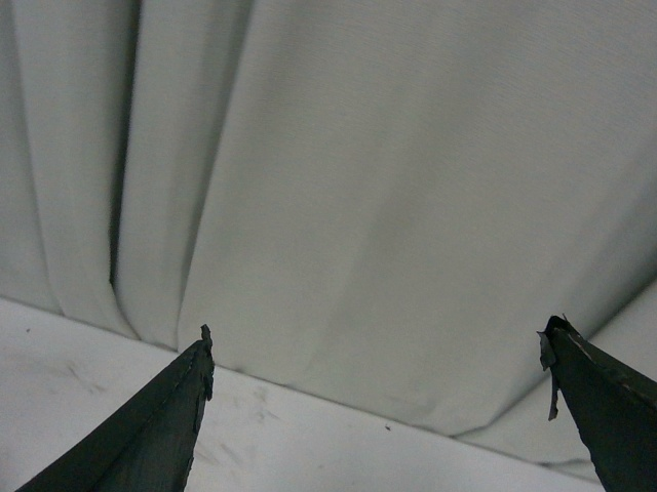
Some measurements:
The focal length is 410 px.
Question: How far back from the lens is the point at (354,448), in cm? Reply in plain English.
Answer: The camera is separated from the point at (354,448) by 42.4 centimetres.

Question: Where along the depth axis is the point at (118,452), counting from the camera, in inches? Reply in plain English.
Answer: Relative to the camera, the point at (118,452) sits at a depth of 2.6 inches.

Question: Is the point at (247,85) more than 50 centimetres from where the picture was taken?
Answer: No

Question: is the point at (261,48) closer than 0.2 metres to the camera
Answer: No

